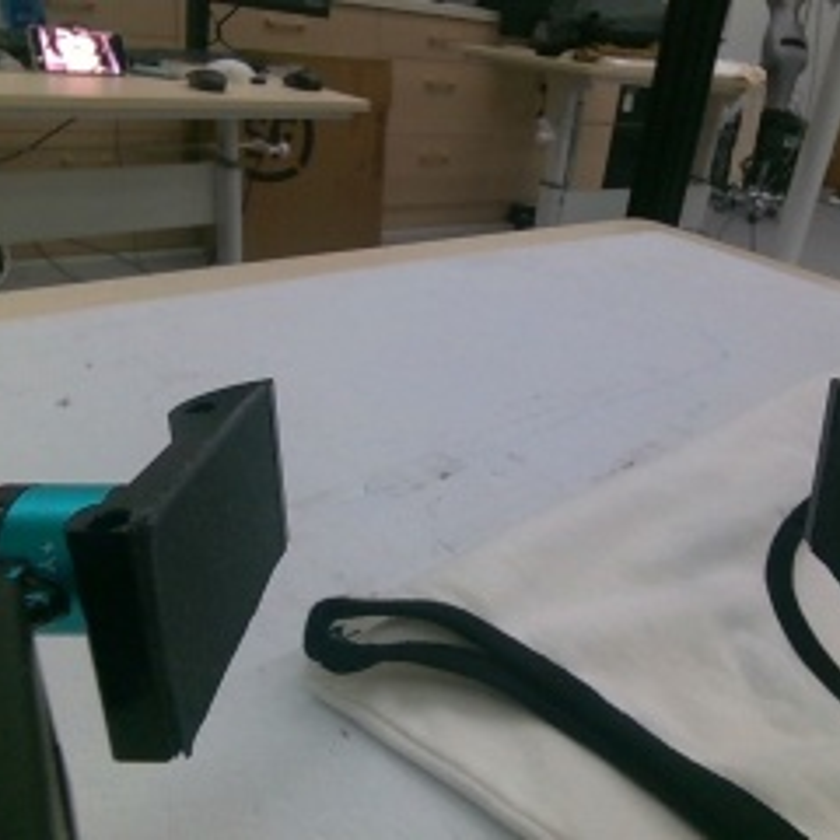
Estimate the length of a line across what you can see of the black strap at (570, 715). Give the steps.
Actual size ≈ 11.4 cm
Opposite edges: (318, 605), (750, 795)
Size in pixels = √((750 - 318)² + (795 - 605)²) = 472 px
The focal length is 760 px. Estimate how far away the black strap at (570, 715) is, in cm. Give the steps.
Distance from the camera = focal length × actual size / size in pixels = 760 × 11.4 / 472 = 18.4 cm
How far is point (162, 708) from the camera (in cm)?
7.2
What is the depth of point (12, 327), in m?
0.345
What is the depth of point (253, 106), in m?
1.419
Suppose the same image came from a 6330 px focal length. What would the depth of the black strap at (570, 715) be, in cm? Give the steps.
Distance from the camera = focal length × actual size / size in pixels = 6330 × 11.4 / 472 = 152.9 cm
